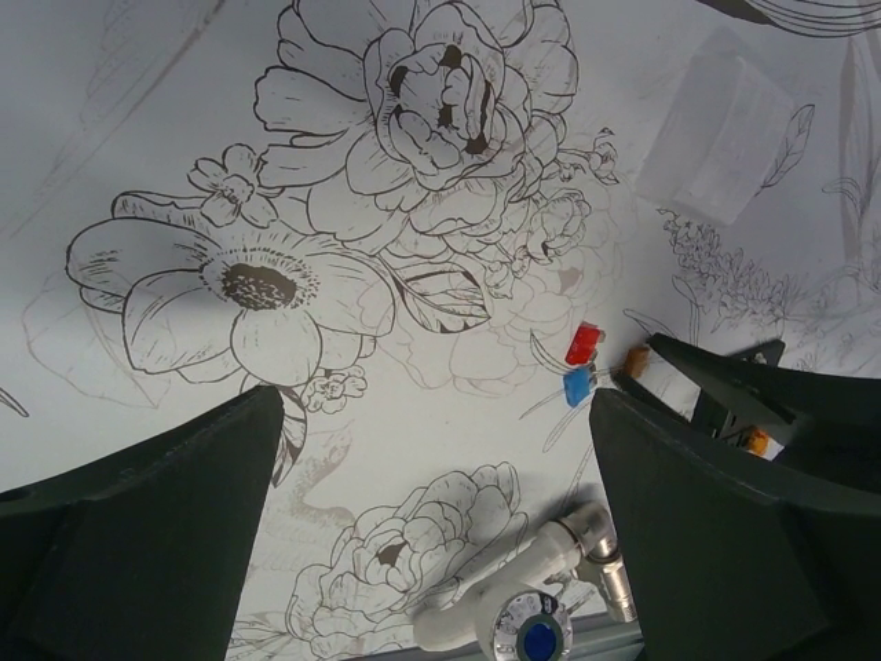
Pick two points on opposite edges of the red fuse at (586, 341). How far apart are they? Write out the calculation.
True size ≈ 2.0 cm
Edges: (575, 364), (594, 327)
Size in the image = √((594 - 575)² + (364 - 327)²) = 42 px
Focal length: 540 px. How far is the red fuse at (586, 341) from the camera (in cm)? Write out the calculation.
Depth = focal length × true size / size in the image = 540 × 2.0 / 42 = 25.7 cm
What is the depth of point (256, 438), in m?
0.130
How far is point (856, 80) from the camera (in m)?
0.268
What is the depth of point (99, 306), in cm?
15.0
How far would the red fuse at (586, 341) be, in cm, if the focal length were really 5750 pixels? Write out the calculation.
Depth = focal length × true size / size in the image = 5750 × 2.0 / 42 = 273.8 cm
